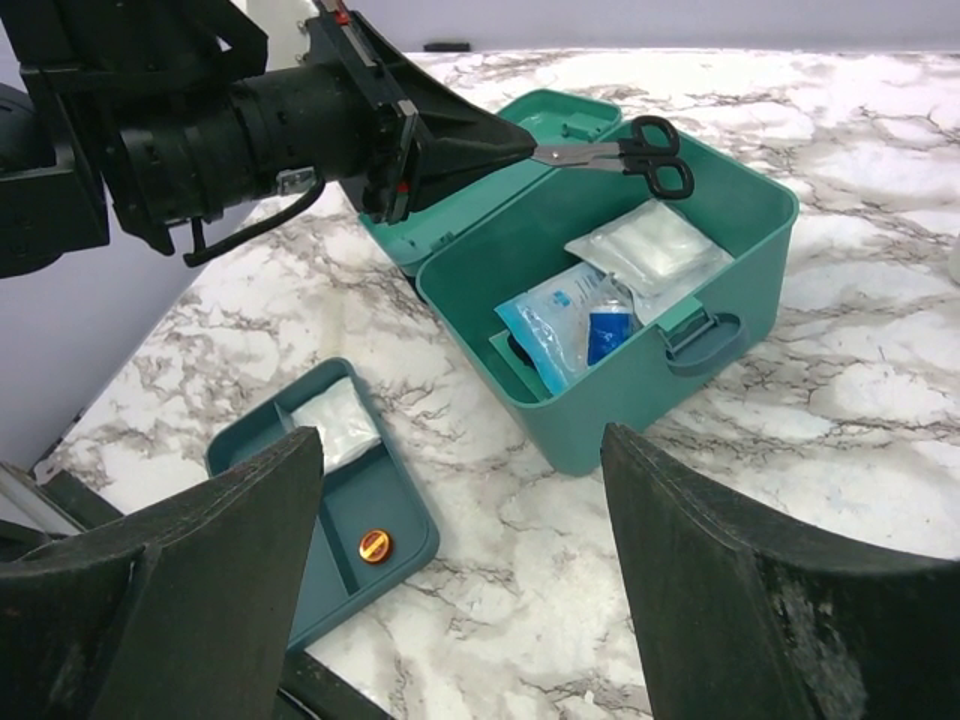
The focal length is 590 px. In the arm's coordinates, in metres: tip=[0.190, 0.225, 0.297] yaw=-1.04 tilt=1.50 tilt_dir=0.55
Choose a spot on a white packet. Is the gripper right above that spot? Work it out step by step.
White packet: at (338, 413)
Where the gripper would land: (619, 644)
Error right in the image: about -0.221 m
Error up in the image: about 0.205 m
Image right, in the arm's axes = (cos(yaw), sin(yaw)) = (cos(-1.04), sin(-1.04)) = (0.506, -0.862)
Image up, in the arm's axes = (-sin(yaw), cos(yaw)) = (0.862, 0.506)
Move = error right * image right + error up * image up = -0.221 * (0.506, -0.862) + 0.205 * (0.862, 0.506) = (0.065, 0.294) m
Target = tip + move = (0.190, 0.225) + (0.065, 0.294) = (0.255, 0.519) m
Distance to move = sqrt(0.065^2 + 0.294^2) = 0.301 m
Lined up (within 0.02 m)? 0.301 >= 0.02, so no
